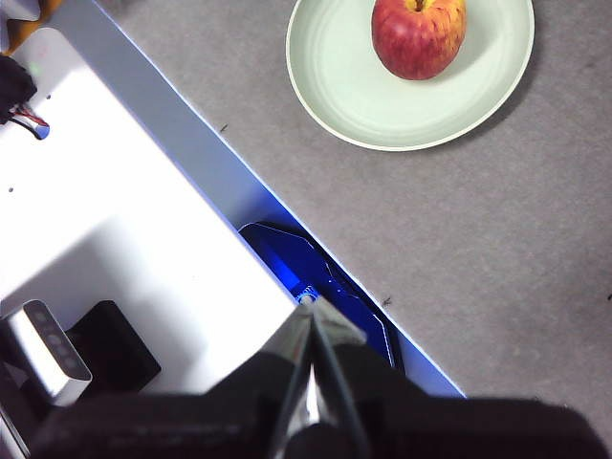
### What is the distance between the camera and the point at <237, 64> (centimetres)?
roughly 41.9 centimetres

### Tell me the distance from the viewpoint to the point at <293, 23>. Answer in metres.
roughly 0.395 metres

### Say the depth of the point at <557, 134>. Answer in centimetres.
roughly 34.6 centimetres

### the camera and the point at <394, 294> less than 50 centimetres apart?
yes

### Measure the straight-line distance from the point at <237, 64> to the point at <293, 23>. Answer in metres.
roughly 0.066 metres

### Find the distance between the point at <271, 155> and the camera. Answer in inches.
roughly 15.6 inches

